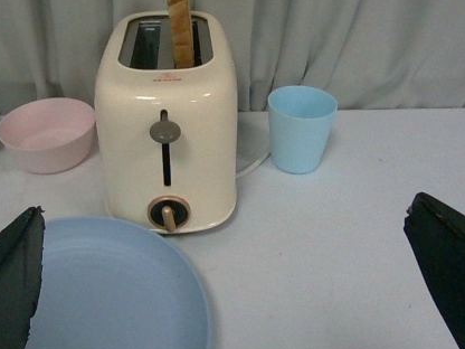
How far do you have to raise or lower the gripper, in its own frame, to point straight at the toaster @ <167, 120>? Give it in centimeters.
12.0 cm down

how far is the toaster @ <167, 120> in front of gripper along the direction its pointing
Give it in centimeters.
23.4 cm

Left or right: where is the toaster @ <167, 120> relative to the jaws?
left

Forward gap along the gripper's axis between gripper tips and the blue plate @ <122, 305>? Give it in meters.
0.163 m

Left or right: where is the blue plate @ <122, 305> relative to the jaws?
left

